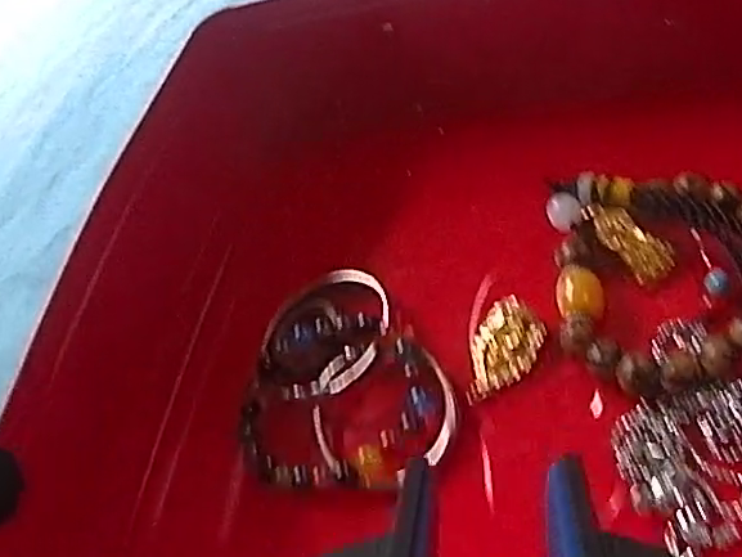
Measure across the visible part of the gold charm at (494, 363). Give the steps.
Actual span ≈ 3.1 cm
Edges: (472, 399), (529, 309)
Apparent span = √((529 − 472)² + (399 − 309)²) = 107 px
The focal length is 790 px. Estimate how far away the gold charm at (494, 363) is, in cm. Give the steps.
Distance from the camera = focal length × actual span ÷ apparent span = 790 × 3.1 ÷ 107 = 22.9 cm
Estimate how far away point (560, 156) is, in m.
0.27
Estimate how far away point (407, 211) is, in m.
0.28
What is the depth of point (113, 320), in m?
0.24
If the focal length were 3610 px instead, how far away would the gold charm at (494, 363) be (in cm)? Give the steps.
Distance from the camera = focal length × actual span ÷ apparent span = 3610 × 3.1 ÷ 107 = 104.6 cm
